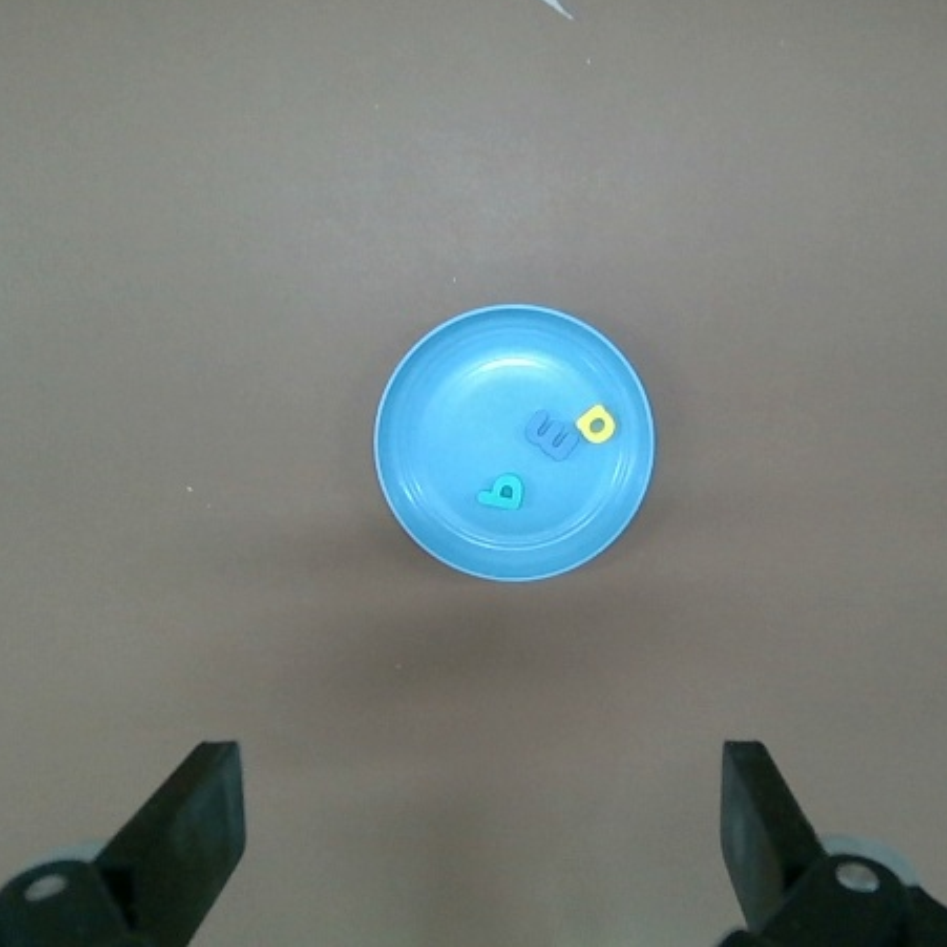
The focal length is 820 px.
(1) How far in front of the end effector tip, along its axis, is the blue plate at 509,490, in inches? No need to be exact. Don't use digits.
Solution: Seventeen inches.
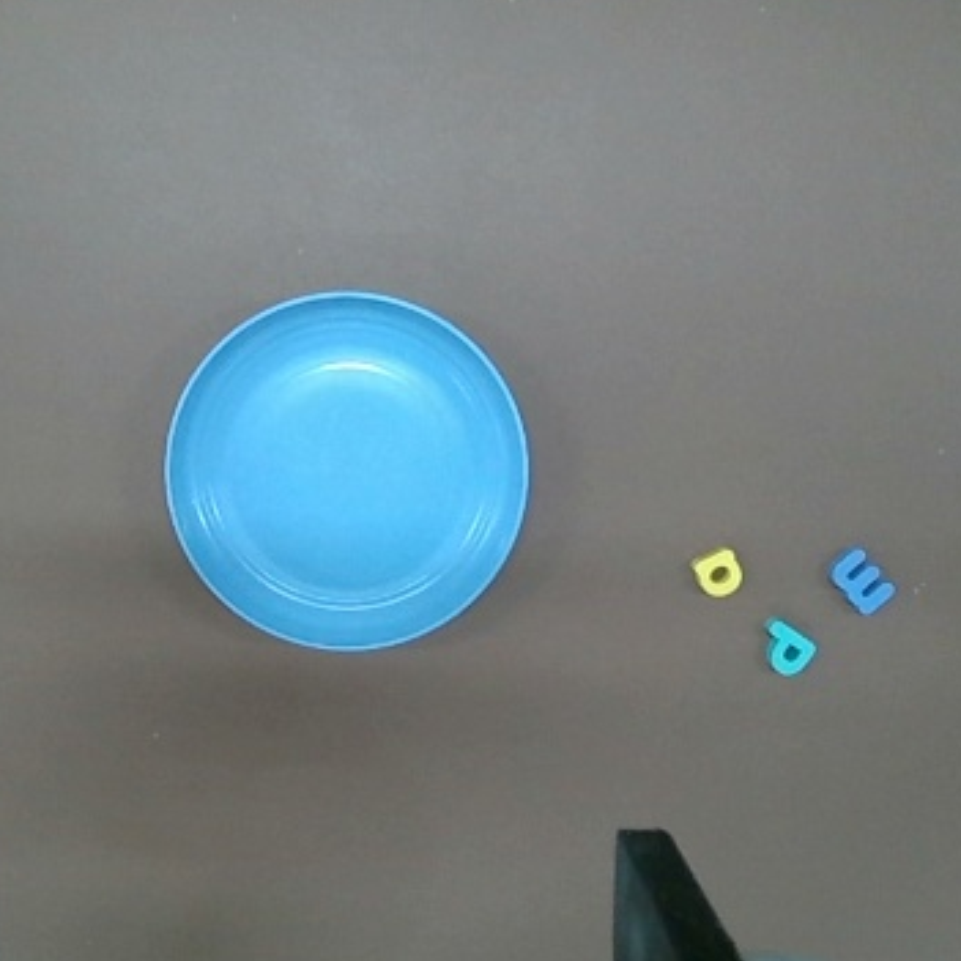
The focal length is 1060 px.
(2) How far in front of the end effector tip, along its axis, is the blue plate at 349,447, in inches? No need to be exact. Don't use digits.
Solution: Seventeen inches.
